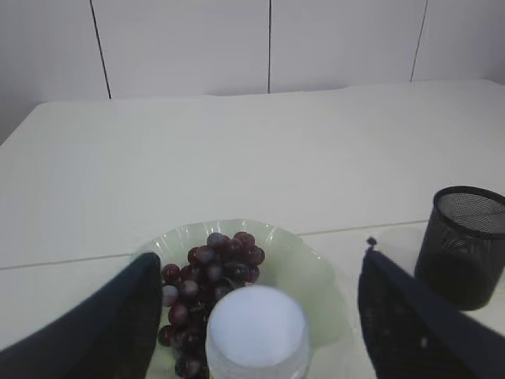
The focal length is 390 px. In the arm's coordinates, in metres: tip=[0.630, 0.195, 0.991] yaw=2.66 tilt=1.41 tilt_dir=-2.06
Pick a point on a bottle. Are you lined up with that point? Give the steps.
Bottle: at (256, 328)
Going straight down, the gripper lands at: (256, 366)
Offset right in the image ≈ 0.001 m
Offset up in the image ≈ 0.015 m
Image right, in the arm's axes = (cos(yaw), sin(yaw)) = (cos(2.66), sin(2.66)) = (-0.886, 0.463)
Image up, in the arm's axes = (-sin(yaw), cos(yaw)) = (-0.463, -0.886)
Move = offset right × image right + offset up × image up = 0.001 × (-0.886, 0.463) + 0.015 × (-0.463, -0.886) = (-0.008, -0.013) m
New position = tip + move = (0.630, 0.195) + (-0.008, -0.013) = (0.622, 0.182) m
Length of the move = √((-0.008)² + (-0.013)²) = 0.015 m
Lined up (within 0.02 m)? 0.015 < 0.02, so yes
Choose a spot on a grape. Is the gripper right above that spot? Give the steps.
Grape: at (170, 294)
Going straight down, the gripper lands at: (256, 366)
Offset right in the image ≈ -0.070 m
Offset up in the image ≈ 0.153 m
Image right, in the arm's axes = (cos(yaw), sin(yaw)) = (cos(2.66), sin(2.66)) = (-0.886, 0.463)
Image up, in the arm's axes = (-sin(yaw), cos(yaw)) = (-0.463, -0.886)
Move = offset right × image right + offset up × image up = -0.070 × (-0.886, 0.463) + 0.153 × (-0.463, -0.886) = (-0.009, -0.168) m
New position = tip + move = (0.630, 0.195) + (-0.009, -0.168) = (0.621, 0.027) m
Length of the move = √((-0.009)² + (-0.168)²) = 0.168 m
Lined up (within 0.02 m)? 0.168 ≥ 0.02, so no
